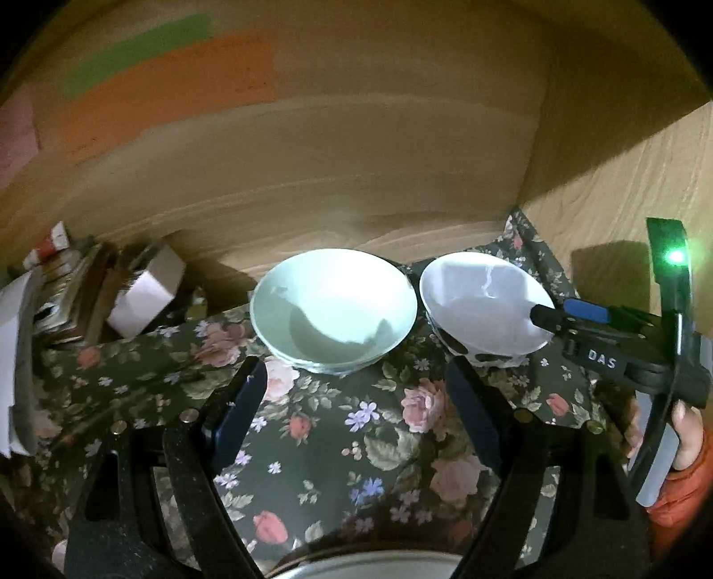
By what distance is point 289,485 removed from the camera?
0.514 feet

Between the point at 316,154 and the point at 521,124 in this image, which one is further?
the point at 521,124

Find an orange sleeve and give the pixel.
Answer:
(682, 493)

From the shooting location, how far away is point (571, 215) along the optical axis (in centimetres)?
24.5

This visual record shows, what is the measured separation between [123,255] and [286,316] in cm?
16.9

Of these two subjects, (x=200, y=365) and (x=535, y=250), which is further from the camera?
(x=535, y=250)

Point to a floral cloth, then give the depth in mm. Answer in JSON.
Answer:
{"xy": [357, 446], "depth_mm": 184}

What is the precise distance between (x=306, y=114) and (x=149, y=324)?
21.9cm

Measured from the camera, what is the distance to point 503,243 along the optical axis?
1.145ft

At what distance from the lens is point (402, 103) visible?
8.01 inches

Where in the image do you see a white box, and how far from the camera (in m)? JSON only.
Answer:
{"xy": [147, 285], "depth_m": 0.166}

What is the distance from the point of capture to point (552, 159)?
247 millimetres

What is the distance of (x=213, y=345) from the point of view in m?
0.21

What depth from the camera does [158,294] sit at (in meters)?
0.17

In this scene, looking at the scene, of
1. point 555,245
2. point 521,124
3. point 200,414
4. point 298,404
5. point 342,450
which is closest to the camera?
point 200,414

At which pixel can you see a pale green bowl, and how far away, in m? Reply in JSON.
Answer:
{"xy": [334, 307], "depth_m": 0.282}

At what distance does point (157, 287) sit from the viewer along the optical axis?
17.2cm

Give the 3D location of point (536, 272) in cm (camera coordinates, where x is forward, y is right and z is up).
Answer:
(31.6, 24.9, 2.0)

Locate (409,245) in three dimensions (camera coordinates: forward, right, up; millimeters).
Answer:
(329, 66, 51)

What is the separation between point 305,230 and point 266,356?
130 millimetres

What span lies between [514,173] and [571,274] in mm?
149
